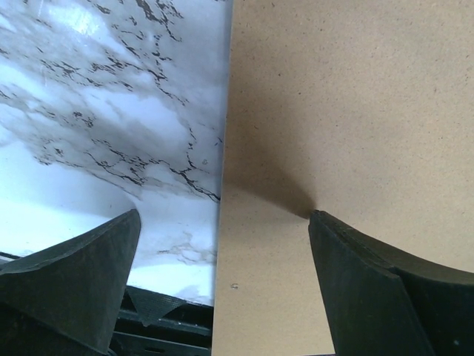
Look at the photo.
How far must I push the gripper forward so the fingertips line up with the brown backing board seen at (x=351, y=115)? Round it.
Roughly 2cm.

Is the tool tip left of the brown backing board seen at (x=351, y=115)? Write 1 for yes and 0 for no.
1

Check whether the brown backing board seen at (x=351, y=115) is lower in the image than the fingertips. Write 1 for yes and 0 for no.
0.

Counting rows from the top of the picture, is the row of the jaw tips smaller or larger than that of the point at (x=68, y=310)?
Smaller.

